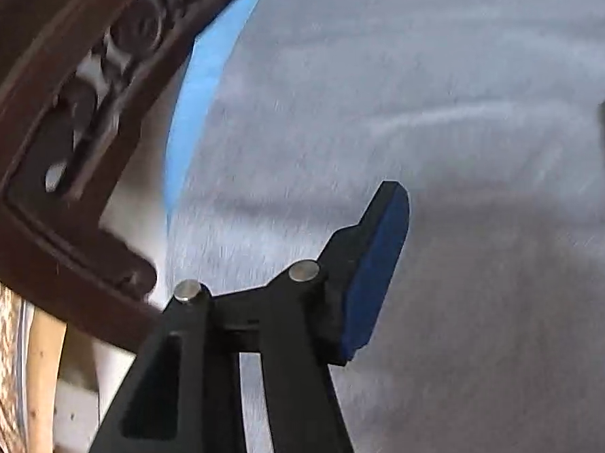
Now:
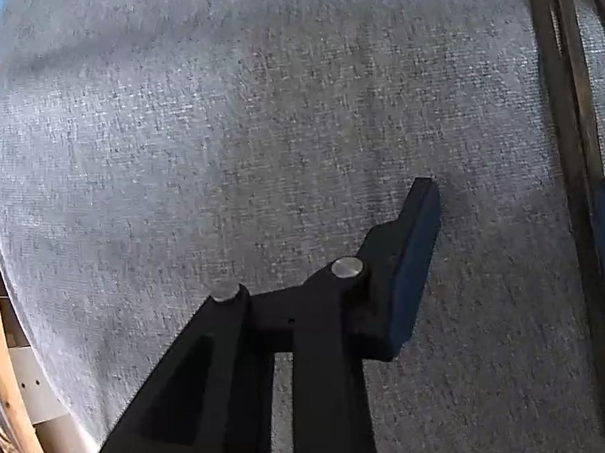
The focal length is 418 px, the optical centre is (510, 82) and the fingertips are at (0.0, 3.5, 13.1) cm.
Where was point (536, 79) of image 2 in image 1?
out of view
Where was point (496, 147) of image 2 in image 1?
[594, 312]
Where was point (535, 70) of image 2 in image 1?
out of view
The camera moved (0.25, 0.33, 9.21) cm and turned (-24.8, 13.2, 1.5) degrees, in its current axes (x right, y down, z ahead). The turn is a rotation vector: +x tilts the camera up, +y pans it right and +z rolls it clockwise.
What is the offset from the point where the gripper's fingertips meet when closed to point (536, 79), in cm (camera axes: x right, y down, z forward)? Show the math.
Same point in image 1: out of view, so can't triangulate
Estimated depth ~ 14.5 cm
Right of the camera = (x - centre x) * depth / focal length = (536 - 510) * 14.5 / 418 = 0.9 cm
Down from the camera = (y - centre y) * depth / focal length = (79 - 82) * 14.5 / 418 = -0.1 cm
Offset = (right, down, depth) - fingertips = (0.9, -0.1, 14.5) - (0.0, 3.5, 13.1) = (0.9, -3.6, 1.4) cm
Between the fingers? no
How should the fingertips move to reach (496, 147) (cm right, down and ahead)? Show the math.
Same point in image 1: (594, 312)
Lens distortion: too large to triangulate
Estimated depth ~ 13.3 cm
Right of the camera = (x - centre x) * depth / focal length = (496 - 510) * 13.3 / 418 = -0.4 cm
Down from the camera = (y - centre y) * depth / focal length = (147 - 82) * 13.3 / 418 = 2.1 cm
Offset = (right, down, depth) - fingertips = (-0.4, 2.1, 13.3) - (0.0, 3.5, 13.1) = (-0.4, -1.4, 0.2) cm
Between the fingers? maybe
